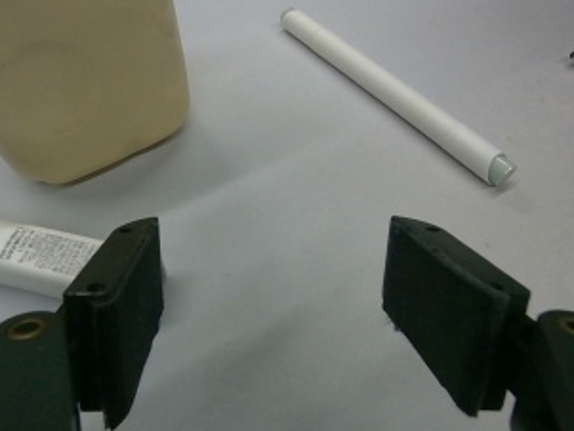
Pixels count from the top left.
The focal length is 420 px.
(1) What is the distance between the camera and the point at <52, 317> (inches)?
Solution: 2.5
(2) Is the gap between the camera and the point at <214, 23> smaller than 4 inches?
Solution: nope
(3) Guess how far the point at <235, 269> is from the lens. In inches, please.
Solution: 6.1
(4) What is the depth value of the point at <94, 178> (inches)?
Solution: 7.0
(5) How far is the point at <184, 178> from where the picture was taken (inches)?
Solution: 7.1
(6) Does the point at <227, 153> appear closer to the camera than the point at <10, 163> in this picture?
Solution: nope
